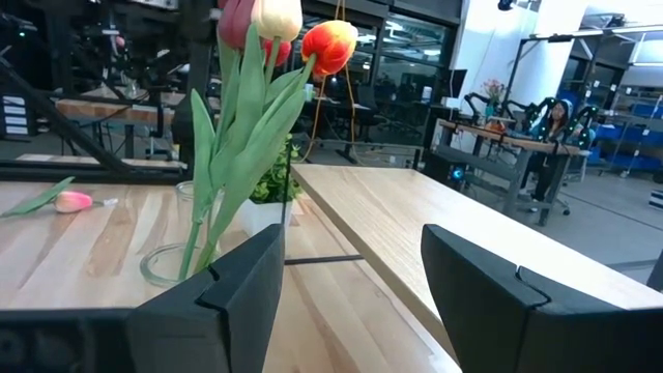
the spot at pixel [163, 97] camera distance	5.4 feet
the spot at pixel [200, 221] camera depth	0.7 feet
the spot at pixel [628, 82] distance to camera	15.8 feet
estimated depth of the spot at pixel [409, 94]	15.8 feet
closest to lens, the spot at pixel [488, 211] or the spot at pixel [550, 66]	the spot at pixel [488, 211]
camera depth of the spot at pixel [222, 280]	0.2 feet
